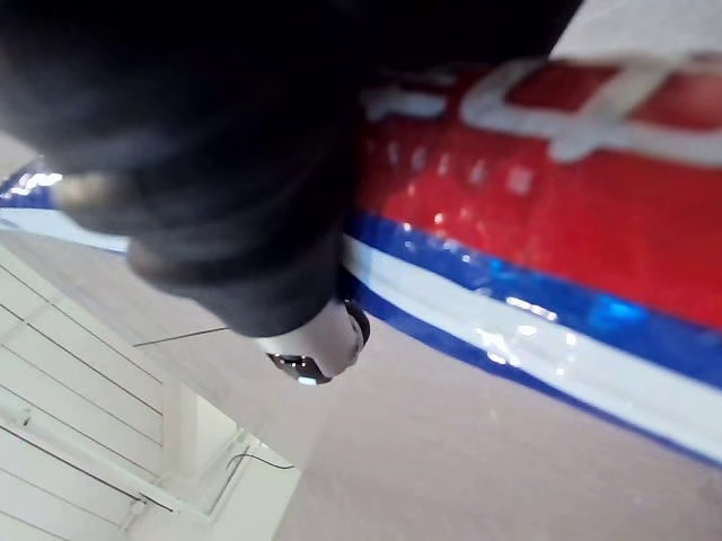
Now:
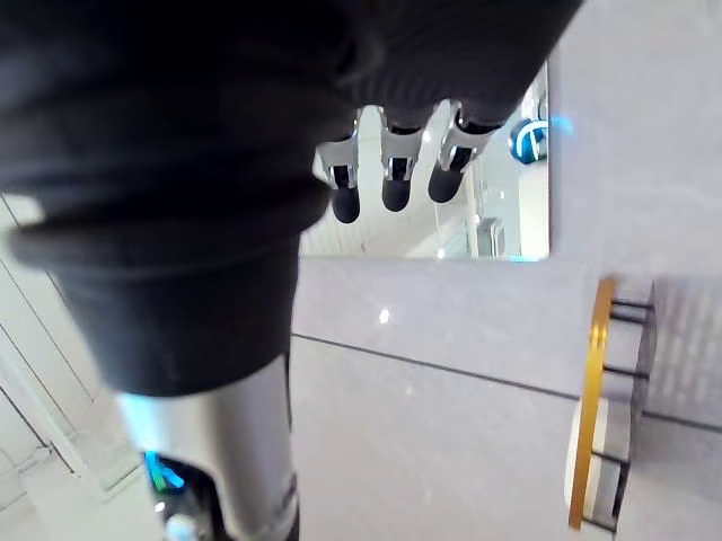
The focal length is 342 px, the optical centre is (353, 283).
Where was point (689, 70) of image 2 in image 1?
out of view
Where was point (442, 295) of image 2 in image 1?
hidden
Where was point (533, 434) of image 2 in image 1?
hidden
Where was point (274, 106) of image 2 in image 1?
on the gripper
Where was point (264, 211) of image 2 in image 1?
on the gripper
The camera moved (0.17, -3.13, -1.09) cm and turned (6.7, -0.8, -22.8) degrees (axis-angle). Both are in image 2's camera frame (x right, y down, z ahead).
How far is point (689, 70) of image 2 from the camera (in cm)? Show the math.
In image 1: out of view, so can't triangulate
Estimated depth ~ 28.3 cm
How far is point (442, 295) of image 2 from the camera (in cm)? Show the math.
In image 1: hidden, so can't triangulate
Estimated depth ~ 52.2 cm
